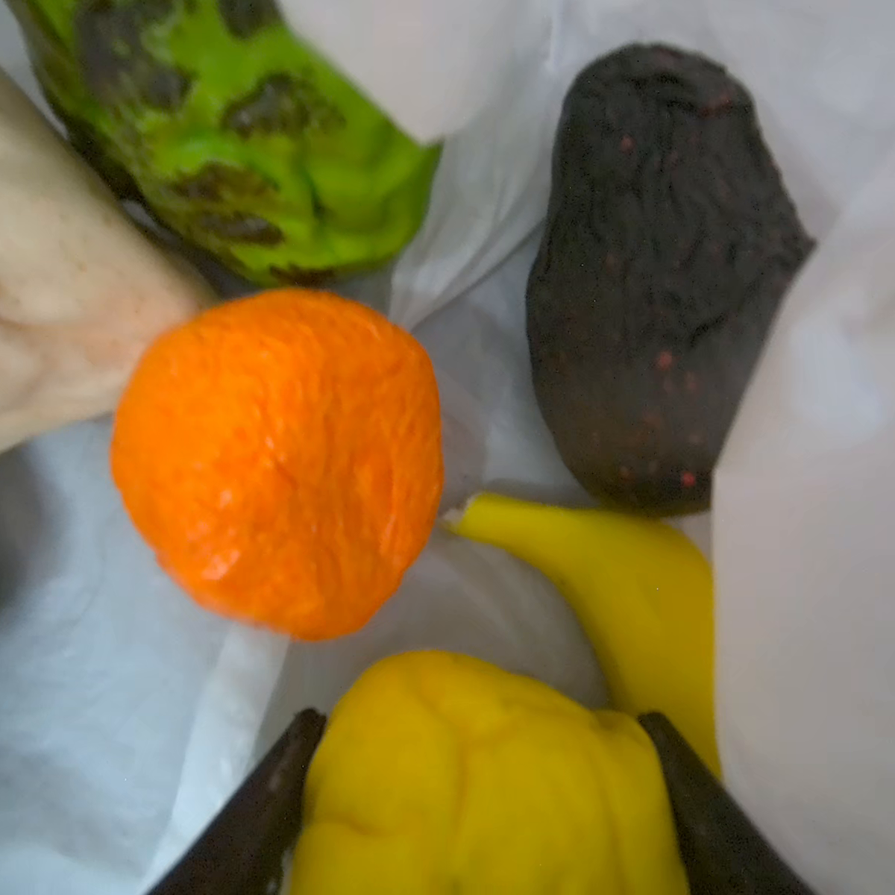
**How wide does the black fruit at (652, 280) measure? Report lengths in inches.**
1.6 in

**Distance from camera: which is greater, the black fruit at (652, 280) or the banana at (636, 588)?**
The banana

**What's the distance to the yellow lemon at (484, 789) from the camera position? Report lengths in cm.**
6.8 cm

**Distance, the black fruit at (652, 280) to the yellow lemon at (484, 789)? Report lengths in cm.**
7.5 cm

